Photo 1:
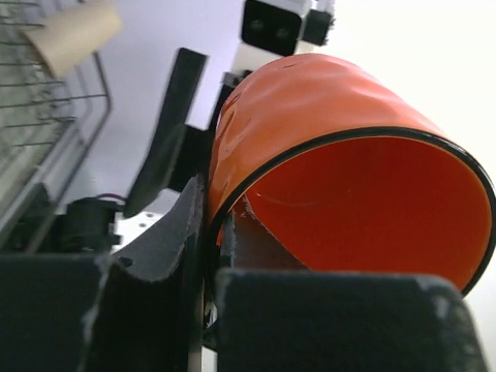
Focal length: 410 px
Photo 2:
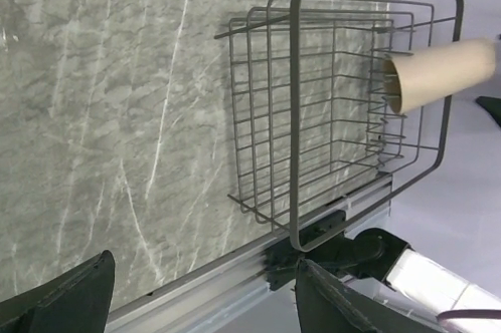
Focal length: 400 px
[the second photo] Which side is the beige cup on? right
